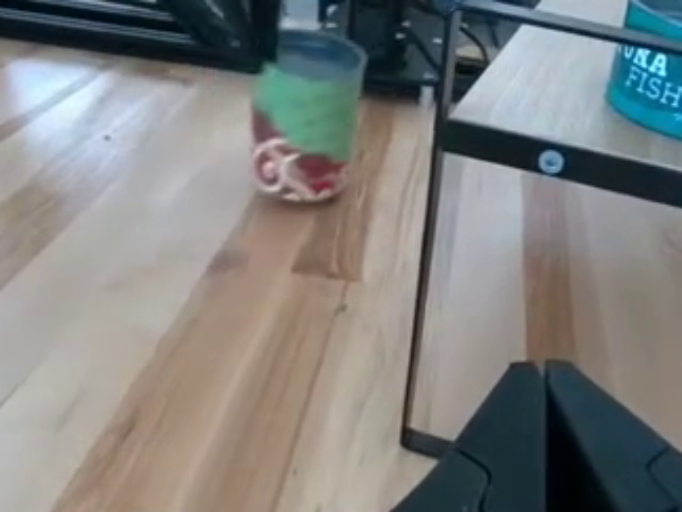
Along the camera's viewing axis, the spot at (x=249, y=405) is 30.8 centimetres out.
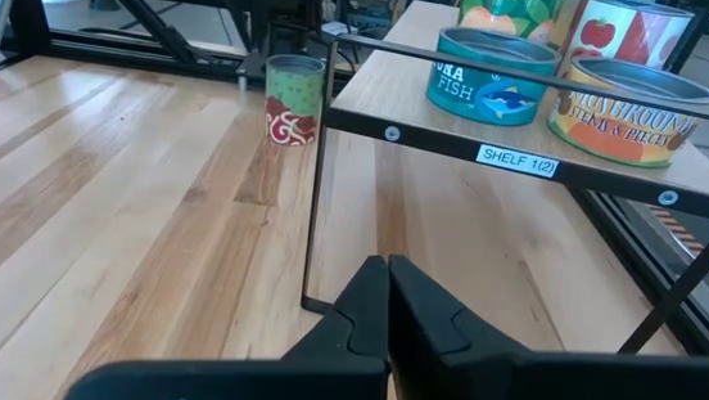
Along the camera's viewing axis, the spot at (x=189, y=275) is 29.6 centimetres out.
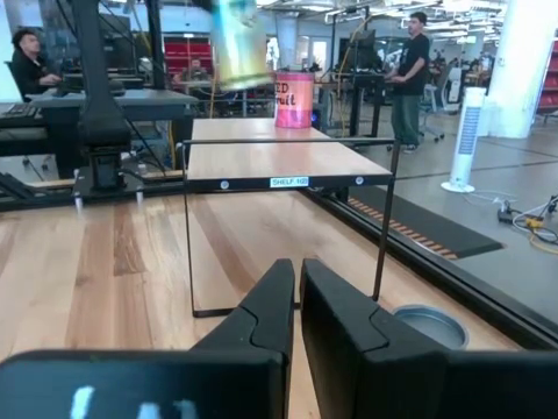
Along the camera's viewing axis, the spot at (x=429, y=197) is 309.6 centimetres out.
